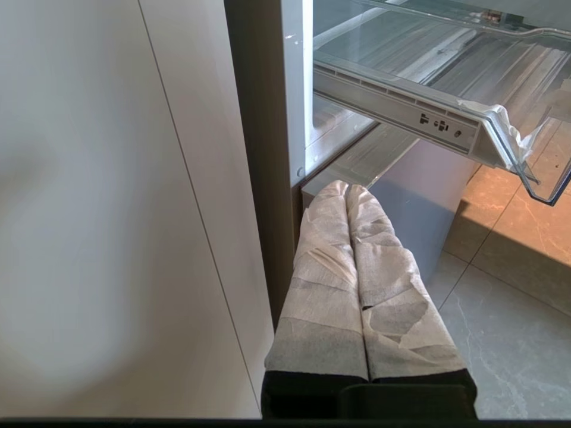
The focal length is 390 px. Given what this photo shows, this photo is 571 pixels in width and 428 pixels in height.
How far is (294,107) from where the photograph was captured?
36.2 cm

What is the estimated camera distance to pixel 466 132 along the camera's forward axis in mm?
328

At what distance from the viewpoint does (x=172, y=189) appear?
1.020ft

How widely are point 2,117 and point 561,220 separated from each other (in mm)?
1612

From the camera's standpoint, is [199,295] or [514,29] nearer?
[199,295]

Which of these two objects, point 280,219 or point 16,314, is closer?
point 16,314

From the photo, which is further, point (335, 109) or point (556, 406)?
point (556, 406)

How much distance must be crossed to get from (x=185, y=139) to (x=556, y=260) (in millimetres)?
1367

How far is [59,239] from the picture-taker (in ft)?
0.826

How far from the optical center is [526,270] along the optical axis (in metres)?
1.215

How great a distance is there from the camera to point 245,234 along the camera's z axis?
1.436ft

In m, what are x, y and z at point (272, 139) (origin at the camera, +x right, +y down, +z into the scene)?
(-0.013, -0.072, 0.379)

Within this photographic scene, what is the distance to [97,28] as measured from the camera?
0.713 feet

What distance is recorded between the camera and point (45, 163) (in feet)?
0.742

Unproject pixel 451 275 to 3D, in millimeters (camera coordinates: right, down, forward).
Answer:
(534, 199, 1220)

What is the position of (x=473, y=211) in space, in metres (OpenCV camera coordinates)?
(0.693, -0.010, 1.395)

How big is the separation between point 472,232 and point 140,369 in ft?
4.097

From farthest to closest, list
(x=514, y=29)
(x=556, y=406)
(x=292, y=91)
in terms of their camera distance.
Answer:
(x=556, y=406) → (x=514, y=29) → (x=292, y=91)

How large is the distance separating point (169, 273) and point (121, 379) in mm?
108

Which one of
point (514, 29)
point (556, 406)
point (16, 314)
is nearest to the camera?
point (16, 314)

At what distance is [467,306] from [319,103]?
0.990m

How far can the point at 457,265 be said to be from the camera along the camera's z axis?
4.088 feet

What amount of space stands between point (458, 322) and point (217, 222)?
0.983 metres
